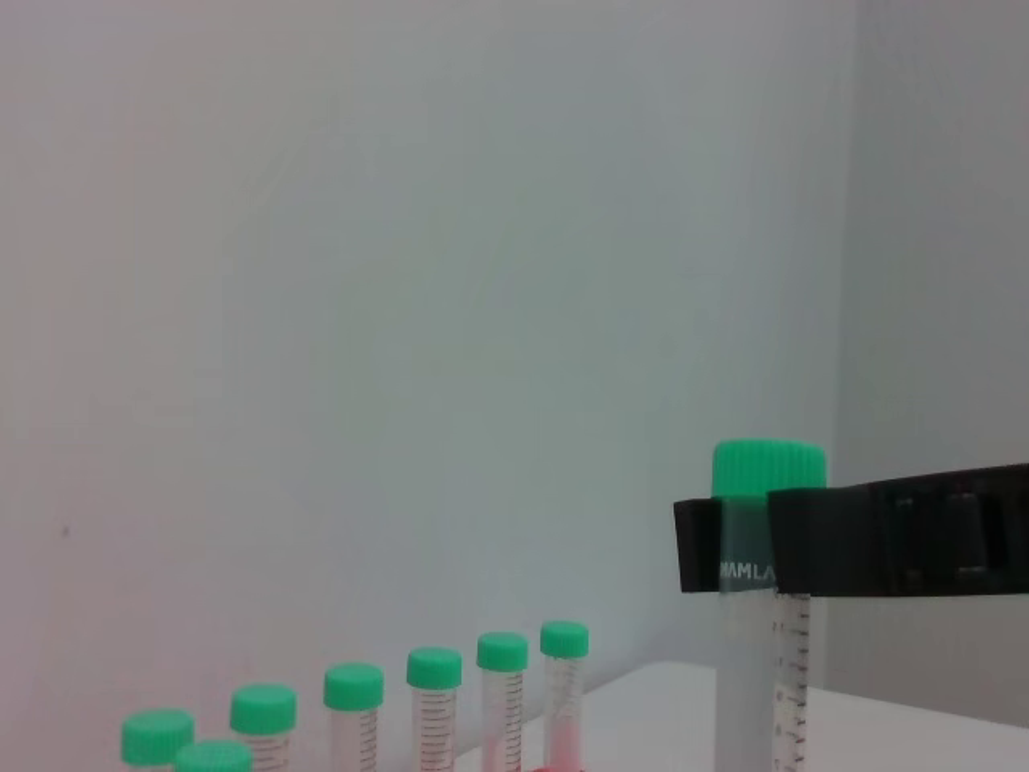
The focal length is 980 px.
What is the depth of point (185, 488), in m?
0.473
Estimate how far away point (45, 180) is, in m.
0.415
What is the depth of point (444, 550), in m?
0.619
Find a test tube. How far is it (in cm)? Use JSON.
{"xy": [434, 668], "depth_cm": 40.6}
